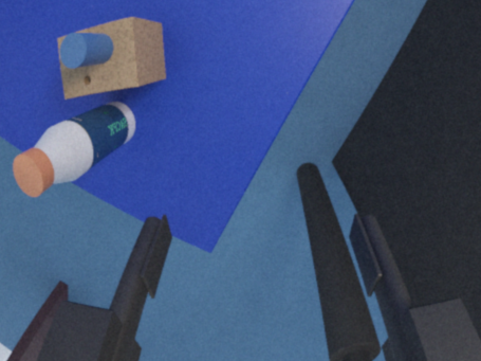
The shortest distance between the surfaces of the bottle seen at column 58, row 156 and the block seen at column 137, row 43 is 0.6 in.
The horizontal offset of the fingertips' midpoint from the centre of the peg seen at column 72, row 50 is 5.7 in.
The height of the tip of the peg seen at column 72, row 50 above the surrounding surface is 1.4 in.
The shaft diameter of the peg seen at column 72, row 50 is 0.9 in.
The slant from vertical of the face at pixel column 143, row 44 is 0 deg.
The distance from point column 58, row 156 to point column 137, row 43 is 3.8 in.
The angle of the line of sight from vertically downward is 26 deg.
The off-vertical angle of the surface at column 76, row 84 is 90 deg.
